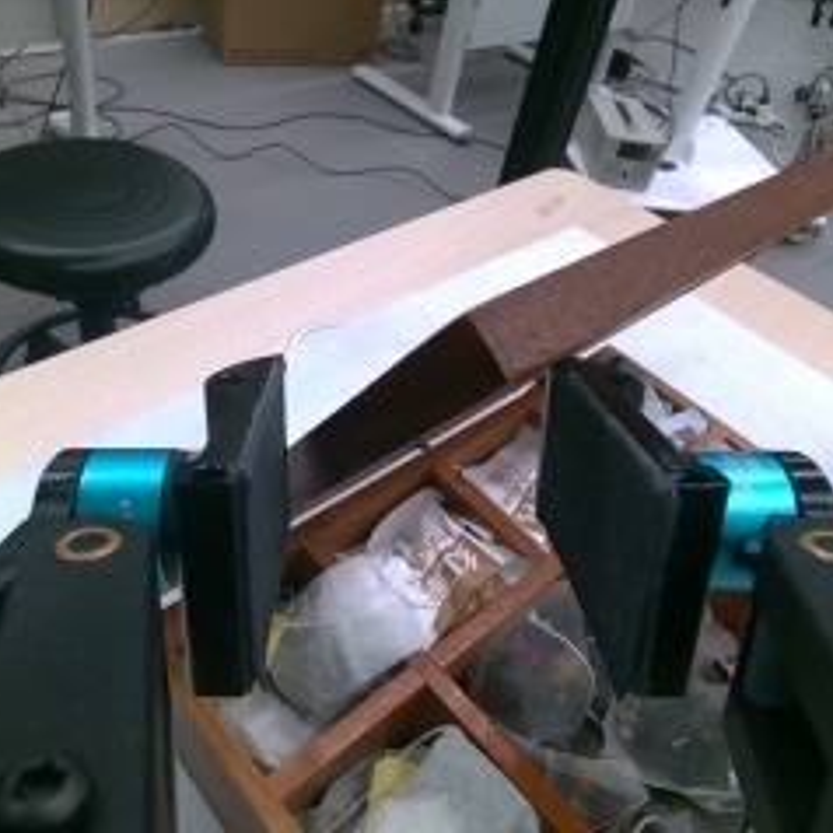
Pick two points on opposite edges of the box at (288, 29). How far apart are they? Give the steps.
Actual size ≈ 52.7 cm
Edge pixels: (204, 29), (376, 29)
Size in the image = 376 - 204 = 172 px
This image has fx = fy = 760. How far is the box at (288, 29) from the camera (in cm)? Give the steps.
Distance = focal length × actual size / size in the image = 760 × 52.7 / 172 = 232.9 cm
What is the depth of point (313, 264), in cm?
50.4
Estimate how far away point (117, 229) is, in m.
0.87
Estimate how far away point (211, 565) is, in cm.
8.3
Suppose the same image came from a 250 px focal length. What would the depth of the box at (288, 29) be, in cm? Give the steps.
Distance = focal length × actual size / size in the image = 250 × 52.7 / 172 = 76.6 cm
